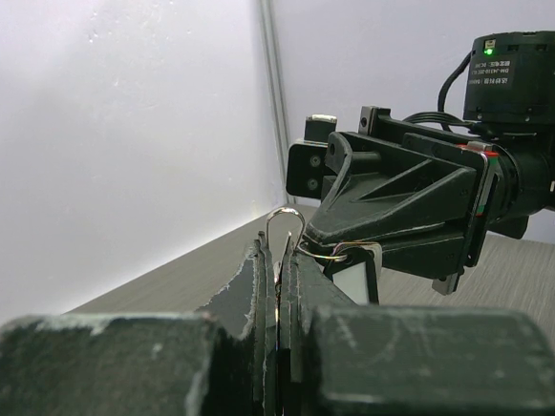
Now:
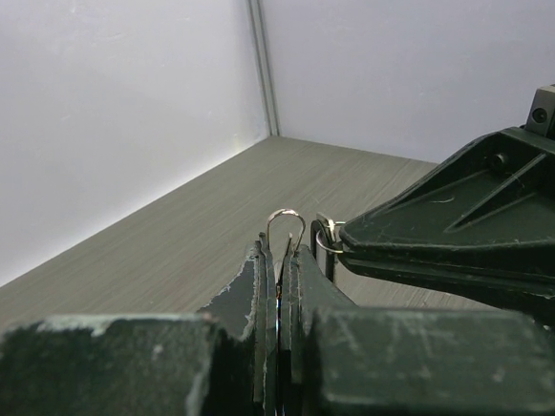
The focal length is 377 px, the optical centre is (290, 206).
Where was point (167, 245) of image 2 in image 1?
[181, 302]
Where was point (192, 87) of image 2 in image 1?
[215, 154]
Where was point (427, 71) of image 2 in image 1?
hidden
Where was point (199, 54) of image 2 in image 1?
[223, 126]
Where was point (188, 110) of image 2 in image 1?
[210, 175]
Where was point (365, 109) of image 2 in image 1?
hidden
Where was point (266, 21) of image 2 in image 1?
[285, 99]
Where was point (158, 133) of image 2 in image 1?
[180, 195]
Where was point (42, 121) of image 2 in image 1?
[74, 178]
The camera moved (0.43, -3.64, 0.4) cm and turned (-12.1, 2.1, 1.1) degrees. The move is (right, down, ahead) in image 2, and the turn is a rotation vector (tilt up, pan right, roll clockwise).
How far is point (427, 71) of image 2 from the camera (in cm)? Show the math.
Same point in image 1: hidden, so can't triangulate
Depth ~ 73.5 cm
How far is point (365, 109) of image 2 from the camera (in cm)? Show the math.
Same point in image 1: hidden, so can't triangulate
Depth ~ 86.1 cm
